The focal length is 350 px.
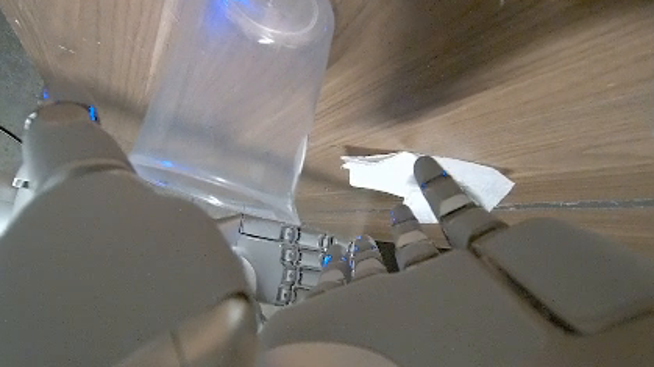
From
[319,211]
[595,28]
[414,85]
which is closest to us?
[595,28]

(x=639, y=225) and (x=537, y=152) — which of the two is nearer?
(x=537, y=152)

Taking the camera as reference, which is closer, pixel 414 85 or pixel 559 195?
pixel 414 85

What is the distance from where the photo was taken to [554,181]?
29.1cm

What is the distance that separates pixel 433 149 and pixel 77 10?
27.6cm

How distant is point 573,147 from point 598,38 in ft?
0.34

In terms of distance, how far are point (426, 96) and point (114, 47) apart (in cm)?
23.7

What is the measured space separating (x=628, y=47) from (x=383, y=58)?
10.5cm

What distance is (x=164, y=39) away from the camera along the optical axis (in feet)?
0.77

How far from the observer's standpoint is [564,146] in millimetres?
235

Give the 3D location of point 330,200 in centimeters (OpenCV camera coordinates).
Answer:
(0.5, 2.8, 60.4)

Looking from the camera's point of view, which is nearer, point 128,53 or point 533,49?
point 533,49

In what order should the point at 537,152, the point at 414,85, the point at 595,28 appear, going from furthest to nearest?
the point at 537,152, the point at 414,85, the point at 595,28

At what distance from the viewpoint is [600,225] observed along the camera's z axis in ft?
1.18

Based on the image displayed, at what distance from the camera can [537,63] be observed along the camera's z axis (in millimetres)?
172

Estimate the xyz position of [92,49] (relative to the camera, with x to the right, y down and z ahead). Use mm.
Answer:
(-192, -101, 278)

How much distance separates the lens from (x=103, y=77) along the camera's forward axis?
32.8 cm

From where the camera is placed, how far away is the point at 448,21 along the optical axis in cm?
16.0

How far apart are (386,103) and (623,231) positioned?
0.29m

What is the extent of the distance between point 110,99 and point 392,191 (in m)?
0.33

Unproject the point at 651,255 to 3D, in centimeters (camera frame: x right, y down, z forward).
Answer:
(36.6, 7.5, 40.8)

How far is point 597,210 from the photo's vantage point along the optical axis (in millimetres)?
325

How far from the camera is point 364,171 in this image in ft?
1.18
